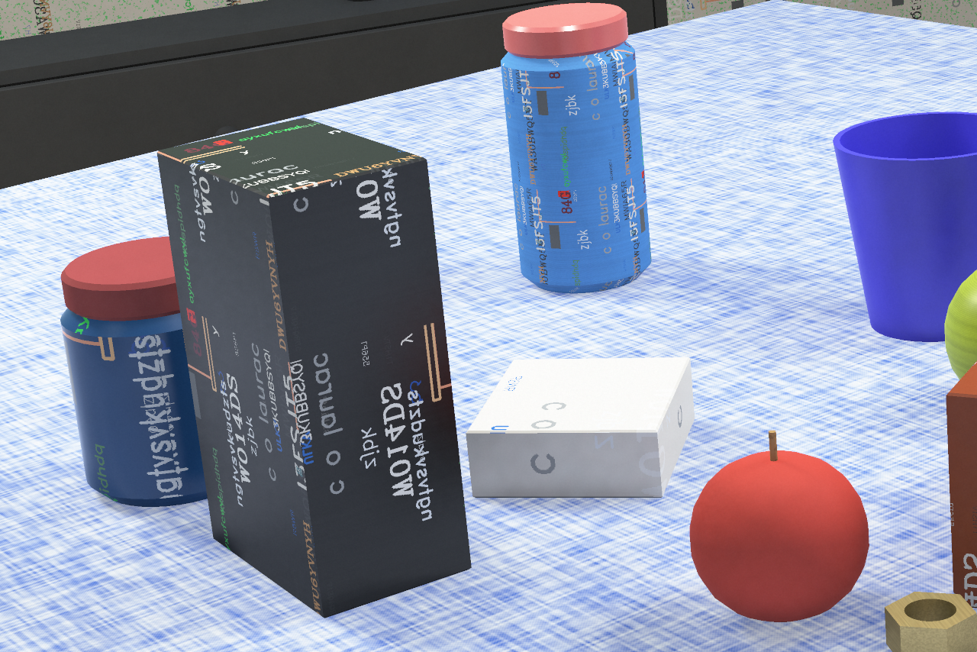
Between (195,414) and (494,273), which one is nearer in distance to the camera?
(195,414)

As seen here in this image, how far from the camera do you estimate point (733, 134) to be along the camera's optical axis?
141.7 centimetres

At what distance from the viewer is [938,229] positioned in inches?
39.72

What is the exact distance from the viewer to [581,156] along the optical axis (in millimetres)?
1122

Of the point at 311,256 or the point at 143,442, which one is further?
the point at 143,442

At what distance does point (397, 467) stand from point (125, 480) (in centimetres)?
15.5

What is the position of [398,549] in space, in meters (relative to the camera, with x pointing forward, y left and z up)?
(0.833, 0.032, -0.079)

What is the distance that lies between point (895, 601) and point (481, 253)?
1.655 ft

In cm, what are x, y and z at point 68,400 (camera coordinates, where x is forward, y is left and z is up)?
(107.3, 19.2, -3.4)

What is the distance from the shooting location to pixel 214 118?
2.17m

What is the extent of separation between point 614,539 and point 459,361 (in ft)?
0.73

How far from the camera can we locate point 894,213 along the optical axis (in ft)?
3.32

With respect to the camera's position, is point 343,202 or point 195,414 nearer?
point 343,202

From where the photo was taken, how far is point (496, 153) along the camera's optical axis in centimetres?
143.0

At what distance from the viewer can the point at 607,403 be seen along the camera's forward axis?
0.92m

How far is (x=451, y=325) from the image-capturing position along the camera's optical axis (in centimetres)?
112.2

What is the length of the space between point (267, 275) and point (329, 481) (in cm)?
7.6

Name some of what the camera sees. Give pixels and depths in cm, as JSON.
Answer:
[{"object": "nut", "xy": [931, 624], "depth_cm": 74.5}, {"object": "box", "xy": [582, 428], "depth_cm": 89.7}]
